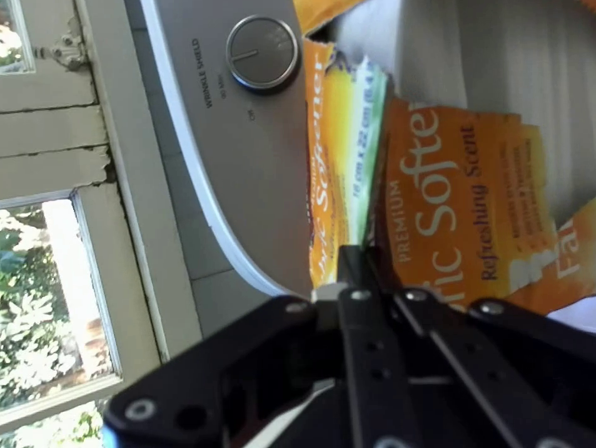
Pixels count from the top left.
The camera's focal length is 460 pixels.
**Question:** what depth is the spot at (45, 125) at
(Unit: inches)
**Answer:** 19.1

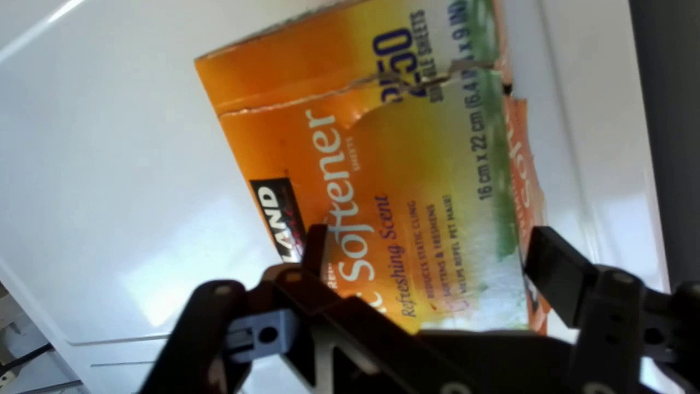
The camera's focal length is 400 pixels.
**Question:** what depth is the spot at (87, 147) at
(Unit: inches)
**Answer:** 14.5

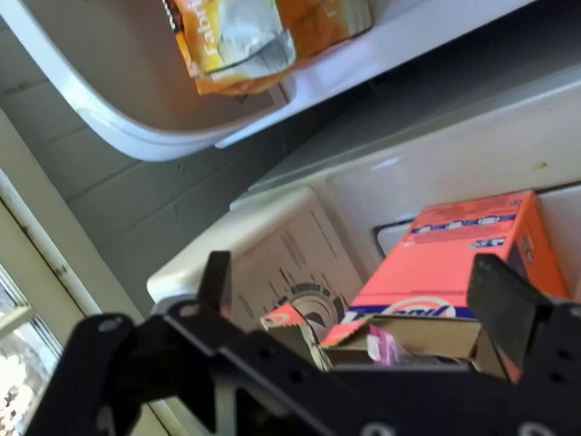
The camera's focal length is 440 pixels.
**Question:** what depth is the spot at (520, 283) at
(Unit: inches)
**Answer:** 5.3

